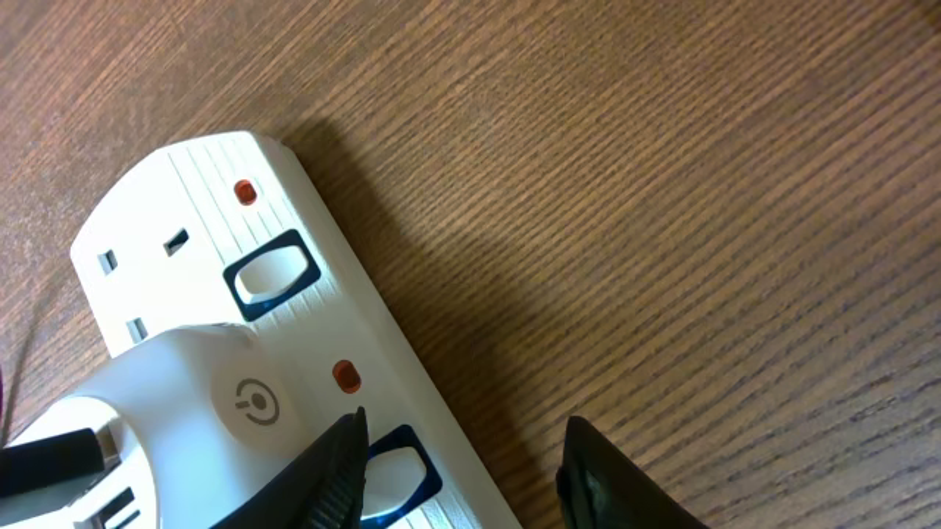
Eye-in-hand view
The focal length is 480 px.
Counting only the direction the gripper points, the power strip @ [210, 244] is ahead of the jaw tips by 0.04 m.
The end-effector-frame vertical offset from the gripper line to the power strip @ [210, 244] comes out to 0.03 m up.
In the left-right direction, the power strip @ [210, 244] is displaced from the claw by 0.06 m to the left.
